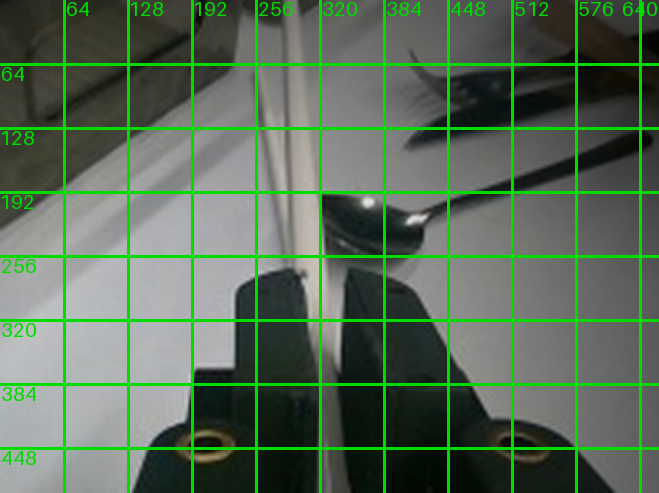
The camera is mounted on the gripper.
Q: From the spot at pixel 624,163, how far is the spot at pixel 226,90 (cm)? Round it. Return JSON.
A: {"estimate_cm": 17}
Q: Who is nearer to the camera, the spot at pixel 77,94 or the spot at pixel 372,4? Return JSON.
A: {"estimate": "spot at pixel 77,94"}
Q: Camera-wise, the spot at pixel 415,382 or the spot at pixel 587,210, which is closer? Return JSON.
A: {"estimate": "spot at pixel 415,382"}
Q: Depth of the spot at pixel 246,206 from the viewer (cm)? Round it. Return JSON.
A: {"estimate_cm": 25}
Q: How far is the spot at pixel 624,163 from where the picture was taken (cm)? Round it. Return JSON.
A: {"estimate_cm": 32}
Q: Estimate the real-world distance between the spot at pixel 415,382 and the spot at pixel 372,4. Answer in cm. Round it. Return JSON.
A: {"estimate_cm": 32}
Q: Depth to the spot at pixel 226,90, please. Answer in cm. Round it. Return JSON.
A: {"estimate_cm": 30}
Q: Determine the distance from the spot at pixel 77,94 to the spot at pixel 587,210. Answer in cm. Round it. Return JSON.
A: {"estimate_cm": 20}
